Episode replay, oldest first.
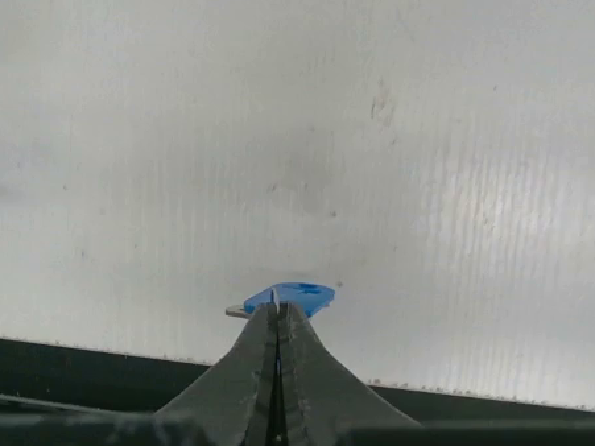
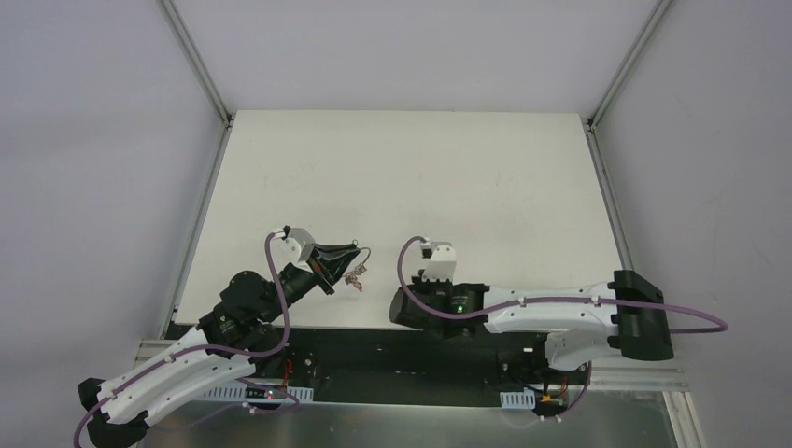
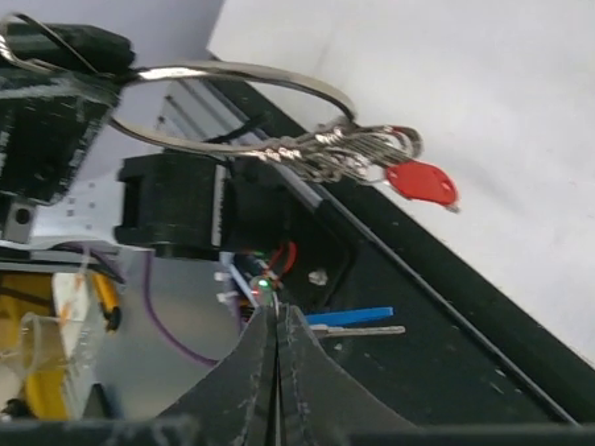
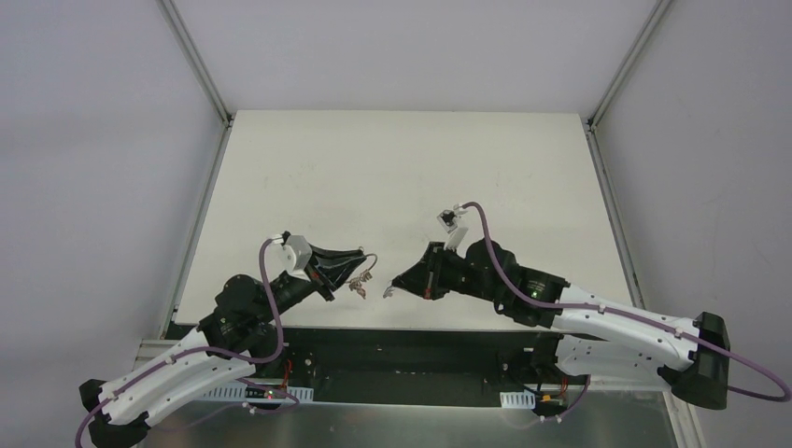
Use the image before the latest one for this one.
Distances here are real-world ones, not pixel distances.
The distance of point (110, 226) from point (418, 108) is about 24.5 cm.
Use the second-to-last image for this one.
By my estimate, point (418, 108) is 40.3 cm from the camera.
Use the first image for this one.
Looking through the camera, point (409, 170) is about 23.2 cm away.
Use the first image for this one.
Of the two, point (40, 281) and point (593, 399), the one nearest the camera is point (593, 399).
